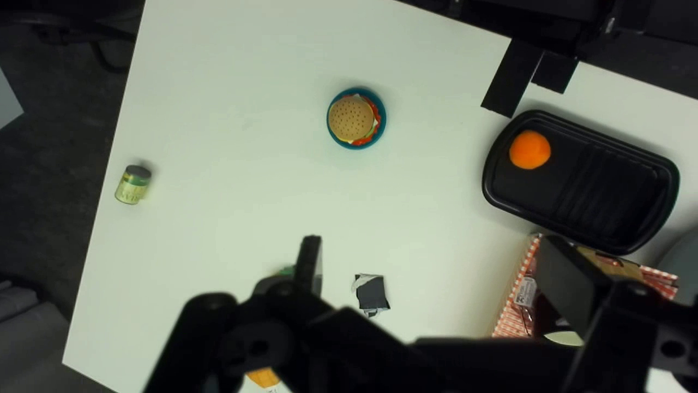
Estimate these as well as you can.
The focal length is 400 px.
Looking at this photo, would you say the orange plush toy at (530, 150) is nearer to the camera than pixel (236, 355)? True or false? false
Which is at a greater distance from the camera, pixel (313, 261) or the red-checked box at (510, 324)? the red-checked box at (510, 324)
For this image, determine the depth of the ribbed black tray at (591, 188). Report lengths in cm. ~60.2 centimeters
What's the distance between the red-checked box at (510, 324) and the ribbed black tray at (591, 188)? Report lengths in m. ~0.246 meters
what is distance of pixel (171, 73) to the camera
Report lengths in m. ~0.722 meters
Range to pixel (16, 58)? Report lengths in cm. ~171.5 centimeters
